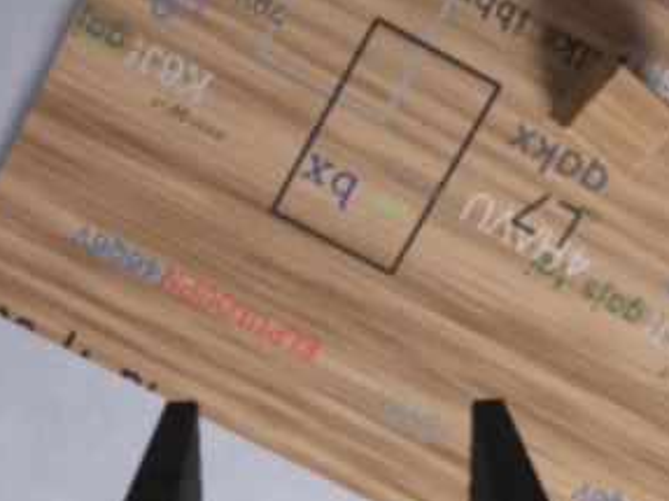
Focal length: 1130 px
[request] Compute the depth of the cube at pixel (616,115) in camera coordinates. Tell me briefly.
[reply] 34.9 cm from the camera.
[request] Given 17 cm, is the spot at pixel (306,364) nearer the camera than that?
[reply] No.
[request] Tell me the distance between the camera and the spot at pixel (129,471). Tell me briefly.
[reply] Somewhere near 41.1 cm.
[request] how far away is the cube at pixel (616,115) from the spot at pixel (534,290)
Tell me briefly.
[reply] Best guess: 7.2 cm.
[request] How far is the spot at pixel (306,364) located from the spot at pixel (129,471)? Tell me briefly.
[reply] Roughly 7.6 cm in a straight line.
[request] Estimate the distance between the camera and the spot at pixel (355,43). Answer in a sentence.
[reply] That's 36.8 cm.
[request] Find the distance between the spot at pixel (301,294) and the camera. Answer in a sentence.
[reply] Its depth is about 39.1 cm.
